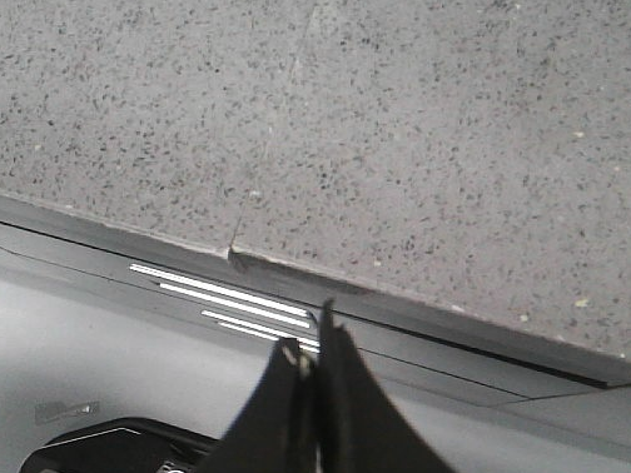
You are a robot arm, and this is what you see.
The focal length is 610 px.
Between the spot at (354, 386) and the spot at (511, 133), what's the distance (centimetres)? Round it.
approx. 20 centimetres
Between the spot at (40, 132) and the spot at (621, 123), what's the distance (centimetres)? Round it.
approx. 26 centimetres
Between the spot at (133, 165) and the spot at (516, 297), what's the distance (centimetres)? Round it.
approx. 17 centimetres
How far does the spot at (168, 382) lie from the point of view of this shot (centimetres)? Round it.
approx. 103 centimetres
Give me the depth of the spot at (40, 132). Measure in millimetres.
approx. 283 millimetres
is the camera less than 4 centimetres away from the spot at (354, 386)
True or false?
false
